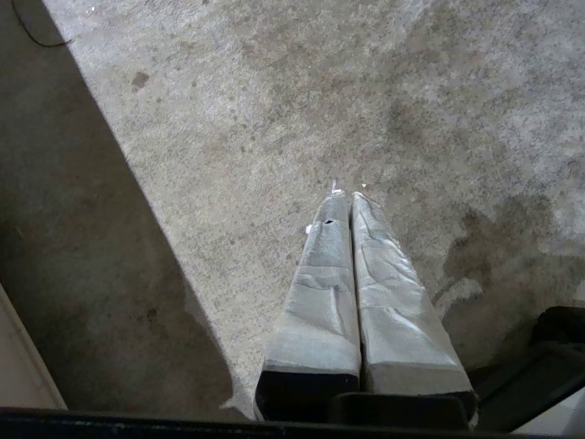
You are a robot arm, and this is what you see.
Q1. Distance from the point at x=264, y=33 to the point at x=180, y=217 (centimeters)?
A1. It's about 27.8 cm.

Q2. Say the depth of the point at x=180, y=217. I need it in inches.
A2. 22.0 in, roughly.

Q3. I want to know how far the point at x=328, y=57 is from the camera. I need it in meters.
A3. It's about 0.534 m away.

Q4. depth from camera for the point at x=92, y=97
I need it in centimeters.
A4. It's roughly 55.7 cm from the lens.

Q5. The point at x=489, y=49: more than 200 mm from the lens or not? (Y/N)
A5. Y.

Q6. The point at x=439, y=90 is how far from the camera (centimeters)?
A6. That's 52.7 cm.

